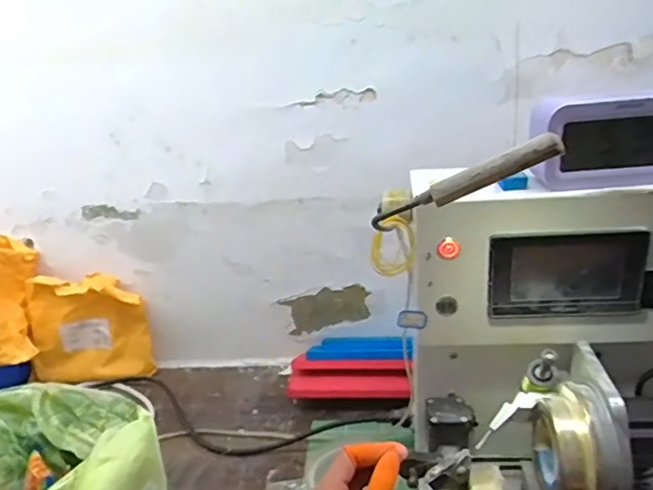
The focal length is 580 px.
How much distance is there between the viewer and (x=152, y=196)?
32.11 inches

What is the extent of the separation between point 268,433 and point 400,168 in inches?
15.50

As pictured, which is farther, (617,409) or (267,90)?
(267,90)

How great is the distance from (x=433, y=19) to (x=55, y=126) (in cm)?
51.7

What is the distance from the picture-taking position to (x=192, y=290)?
0.878m

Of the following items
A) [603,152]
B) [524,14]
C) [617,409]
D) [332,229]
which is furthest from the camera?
[332,229]

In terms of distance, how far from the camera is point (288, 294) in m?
0.875

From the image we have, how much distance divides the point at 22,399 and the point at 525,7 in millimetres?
744

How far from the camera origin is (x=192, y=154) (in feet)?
2.606

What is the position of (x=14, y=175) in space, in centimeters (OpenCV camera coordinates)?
(-44.4, -9.9, 82.8)

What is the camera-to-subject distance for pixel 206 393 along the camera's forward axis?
85.8cm

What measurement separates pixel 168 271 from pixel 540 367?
1.817 feet

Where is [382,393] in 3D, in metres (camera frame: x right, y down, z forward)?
(0.073, 0.195, 0.765)

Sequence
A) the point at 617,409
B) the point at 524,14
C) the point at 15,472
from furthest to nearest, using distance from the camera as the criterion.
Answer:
the point at 524,14 → the point at 15,472 → the point at 617,409

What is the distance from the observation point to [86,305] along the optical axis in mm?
840

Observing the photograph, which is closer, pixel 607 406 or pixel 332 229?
pixel 607 406

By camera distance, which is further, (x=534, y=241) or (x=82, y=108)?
(x=82, y=108)

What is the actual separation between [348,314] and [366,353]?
8.0 cm

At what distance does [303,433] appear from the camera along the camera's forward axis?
0.760m

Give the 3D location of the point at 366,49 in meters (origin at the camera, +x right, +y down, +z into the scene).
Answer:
(0.050, -0.243, 0.725)

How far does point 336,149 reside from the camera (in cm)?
78.5

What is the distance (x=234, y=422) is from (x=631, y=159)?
577mm

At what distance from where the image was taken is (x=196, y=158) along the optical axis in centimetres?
79.6
